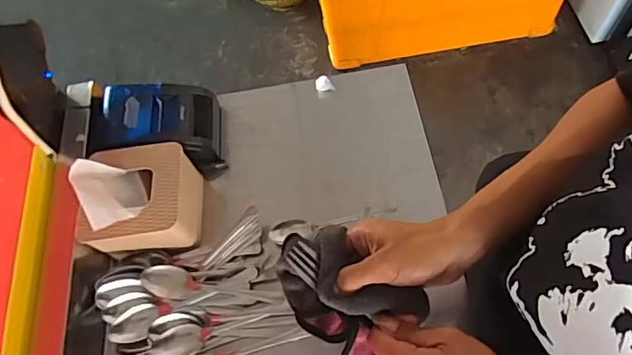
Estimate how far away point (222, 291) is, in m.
0.632
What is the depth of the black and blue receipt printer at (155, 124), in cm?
74.0
